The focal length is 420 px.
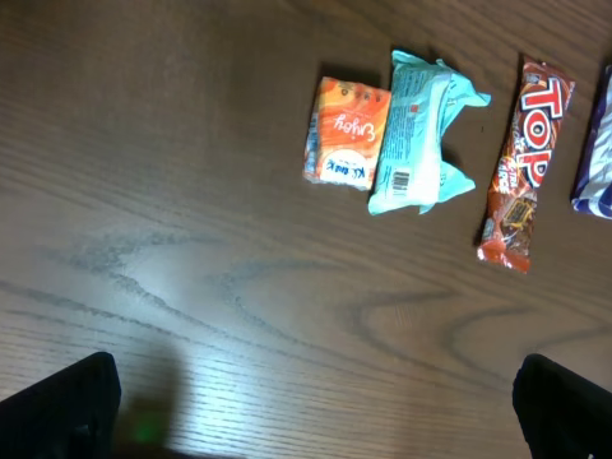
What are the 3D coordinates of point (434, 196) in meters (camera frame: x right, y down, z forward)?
(0.099, -0.025, 0.316)

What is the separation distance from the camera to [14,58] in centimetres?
28.1

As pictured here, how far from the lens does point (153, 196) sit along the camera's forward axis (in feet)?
1.024

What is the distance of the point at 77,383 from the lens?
3.18 inches

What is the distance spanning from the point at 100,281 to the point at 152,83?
151 mm

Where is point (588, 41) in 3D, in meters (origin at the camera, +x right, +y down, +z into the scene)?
(0.253, -0.169, 0.362)

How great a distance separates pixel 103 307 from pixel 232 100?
0.186m

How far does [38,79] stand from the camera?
0.936 ft

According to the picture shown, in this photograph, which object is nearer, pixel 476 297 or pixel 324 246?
pixel 324 246

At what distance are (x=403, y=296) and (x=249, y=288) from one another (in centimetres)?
13.6

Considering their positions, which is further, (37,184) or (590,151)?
(590,151)

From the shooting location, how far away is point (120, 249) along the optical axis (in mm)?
313

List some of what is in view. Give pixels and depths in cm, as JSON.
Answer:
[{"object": "orange box", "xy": [348, 134], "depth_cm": 29.7}]

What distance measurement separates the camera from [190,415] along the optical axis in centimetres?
34.5

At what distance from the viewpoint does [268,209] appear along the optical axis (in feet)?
1.084

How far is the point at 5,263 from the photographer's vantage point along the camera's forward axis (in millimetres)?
300

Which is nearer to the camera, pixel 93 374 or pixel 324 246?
pixel 93 374

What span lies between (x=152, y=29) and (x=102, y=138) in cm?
8.5
